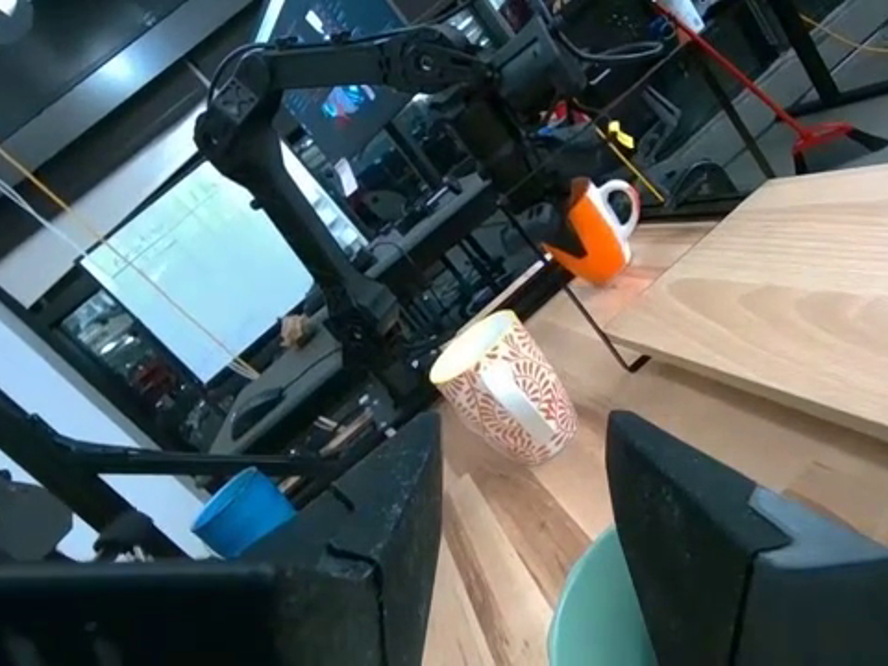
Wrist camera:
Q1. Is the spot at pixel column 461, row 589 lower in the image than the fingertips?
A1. yes

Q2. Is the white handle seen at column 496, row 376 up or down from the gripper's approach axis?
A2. down

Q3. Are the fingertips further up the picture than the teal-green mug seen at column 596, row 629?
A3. yes

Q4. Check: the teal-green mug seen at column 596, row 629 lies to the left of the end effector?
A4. no

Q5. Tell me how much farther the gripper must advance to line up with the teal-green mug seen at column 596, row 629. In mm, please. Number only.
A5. 54

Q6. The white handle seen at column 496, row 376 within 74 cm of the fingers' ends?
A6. yes

